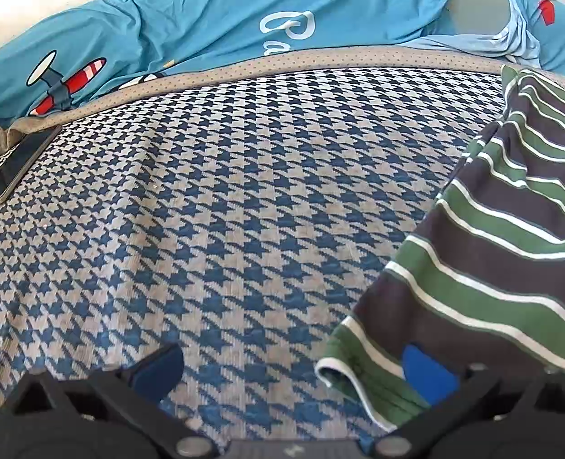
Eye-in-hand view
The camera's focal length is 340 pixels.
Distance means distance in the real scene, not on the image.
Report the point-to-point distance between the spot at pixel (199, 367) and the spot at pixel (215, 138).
22.8 centimeters

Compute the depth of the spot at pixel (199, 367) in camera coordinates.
16.5 centimeters

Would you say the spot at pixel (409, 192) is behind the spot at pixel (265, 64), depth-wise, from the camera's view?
no

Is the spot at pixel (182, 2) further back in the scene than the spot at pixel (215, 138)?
yes

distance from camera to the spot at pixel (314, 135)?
30.9 centimeters

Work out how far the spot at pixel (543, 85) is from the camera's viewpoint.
31.2 centimeters

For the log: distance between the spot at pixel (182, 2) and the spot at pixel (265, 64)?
15.8 centimeters

